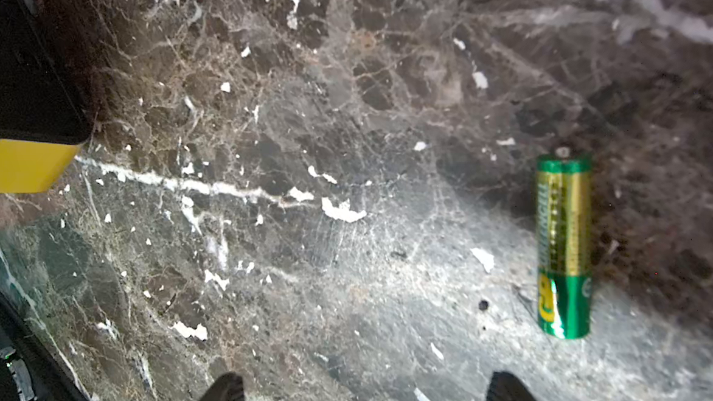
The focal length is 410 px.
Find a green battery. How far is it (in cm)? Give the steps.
Pixel: (563, 174)
Endpoints: (563, 157), (565, 337)
Span in the image = √((565 - 563)² + (337 - 157)²) = 180 px
Actual span ≈ 4.7 cm
Distance from the camera = focal length × actual span / span in the image = 410 × 4.7 / 180 = 10.7 cm
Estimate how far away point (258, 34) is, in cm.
17.6
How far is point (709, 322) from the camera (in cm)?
10.6
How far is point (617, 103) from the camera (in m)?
0.110
